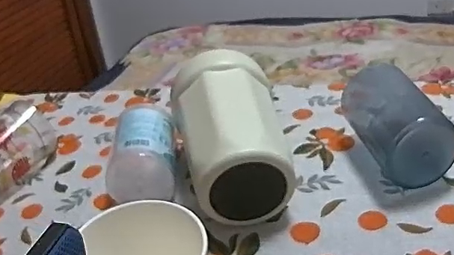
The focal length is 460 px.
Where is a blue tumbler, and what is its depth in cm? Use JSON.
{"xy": [399, 136], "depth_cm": 32.0}
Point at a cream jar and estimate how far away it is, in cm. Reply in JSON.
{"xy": [231, 140], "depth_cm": 30.3}
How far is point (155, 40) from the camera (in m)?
1.542
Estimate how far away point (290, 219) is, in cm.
32.7
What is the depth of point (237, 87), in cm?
35.5
